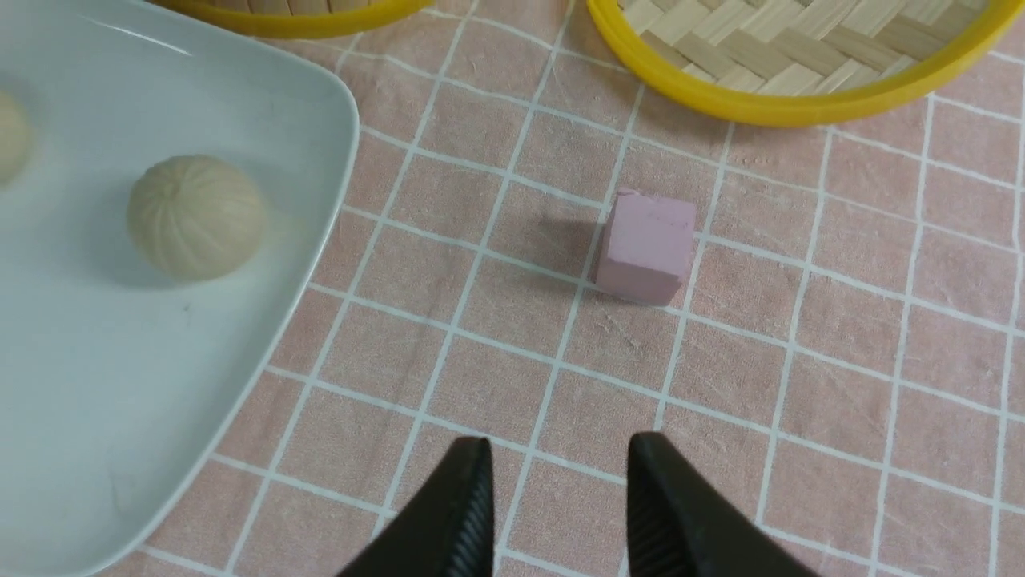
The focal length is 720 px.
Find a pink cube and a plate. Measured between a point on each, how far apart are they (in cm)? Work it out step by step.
Pink cube: at (649, 229), depth ~ 30.0 cm
Plate: at (133, 351), depth ~ 29.9 cm
Gap in the image plane ~ 21.8 cm
Depth gap = 30.0 - 29.9 = 0.1 cm
Straight-line distance = sqrt(gap in the image plane**2 + depth gap**2) = sqrt(21.8**2 + 0.1**2) = 21.8 cm
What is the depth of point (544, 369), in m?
0.312
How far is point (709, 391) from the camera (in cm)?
31.3
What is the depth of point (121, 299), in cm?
30.7
